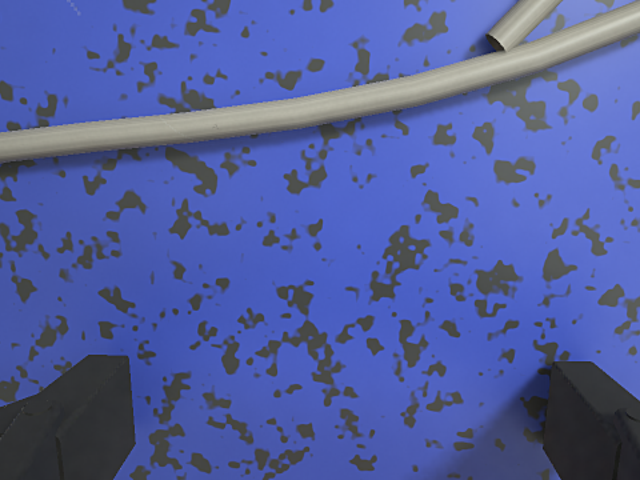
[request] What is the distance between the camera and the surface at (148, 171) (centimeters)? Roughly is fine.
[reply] The distance from the camera to the surface at (148, 171) is 13 cm.
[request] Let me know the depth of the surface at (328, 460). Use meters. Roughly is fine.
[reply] From where the picture was taken, the surface at (328, 460) is about 0.14 m away.
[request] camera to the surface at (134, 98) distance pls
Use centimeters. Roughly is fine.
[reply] In camera coordinates, the surface at (134, 98) has a depth of 12 cm.
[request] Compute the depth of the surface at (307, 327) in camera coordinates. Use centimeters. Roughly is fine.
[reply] In this image, the depth of the surface at (307, 327) is roughly 13 cm.
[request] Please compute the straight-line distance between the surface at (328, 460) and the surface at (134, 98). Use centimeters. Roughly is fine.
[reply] Taking depth into account, the surface at (328, 460) and the surface at (134, 98) are 10 cm apart.
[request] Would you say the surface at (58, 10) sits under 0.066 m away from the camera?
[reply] no
